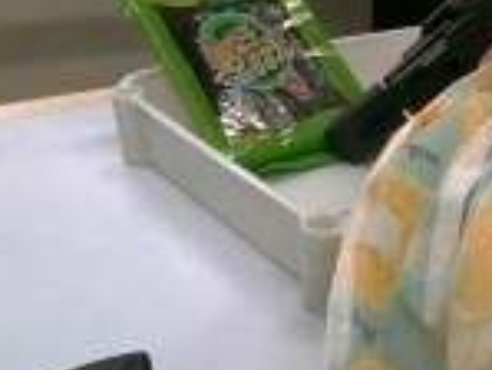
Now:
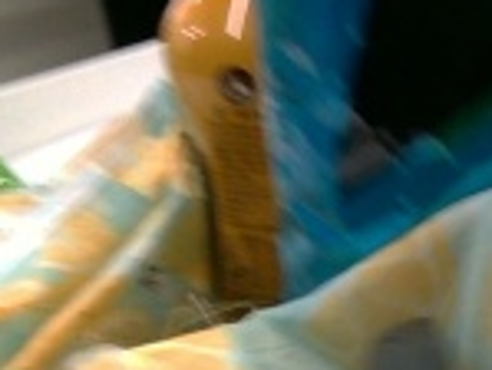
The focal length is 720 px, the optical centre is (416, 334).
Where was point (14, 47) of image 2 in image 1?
hidden
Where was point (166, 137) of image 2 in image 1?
out of view
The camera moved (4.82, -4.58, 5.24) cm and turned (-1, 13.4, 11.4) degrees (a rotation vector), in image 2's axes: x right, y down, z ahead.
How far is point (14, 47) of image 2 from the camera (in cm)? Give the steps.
Same point in image 1: hidden, so can't triangulate
Depth by eye: about 158.3 cm
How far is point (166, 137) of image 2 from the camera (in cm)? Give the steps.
Same point in image 1: out of view, so can't triangulate
Depth by eye: about 22.3 cm
